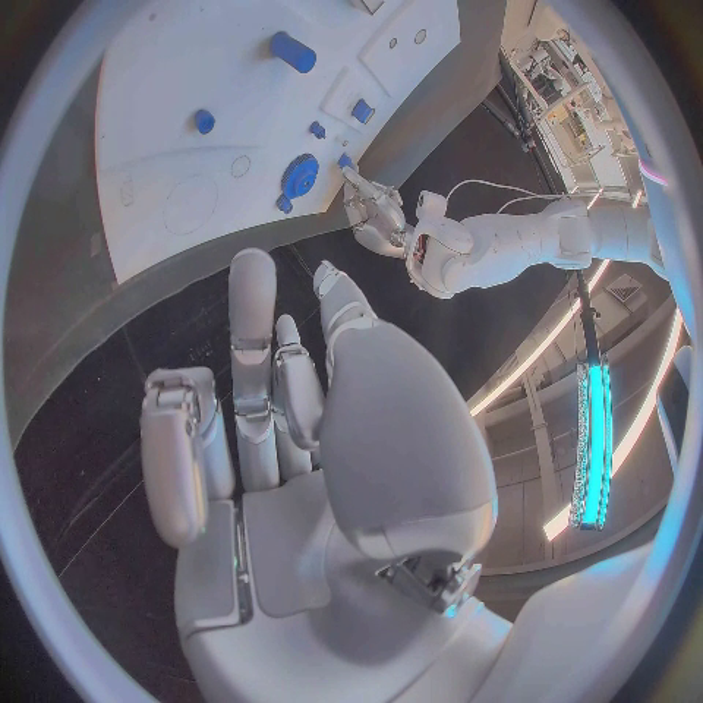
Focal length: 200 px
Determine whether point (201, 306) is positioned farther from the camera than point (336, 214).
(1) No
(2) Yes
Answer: 2
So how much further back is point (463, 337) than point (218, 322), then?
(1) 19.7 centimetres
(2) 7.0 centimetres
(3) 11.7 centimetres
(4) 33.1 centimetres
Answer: 4
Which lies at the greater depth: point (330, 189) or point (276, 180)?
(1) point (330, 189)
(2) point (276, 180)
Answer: 1
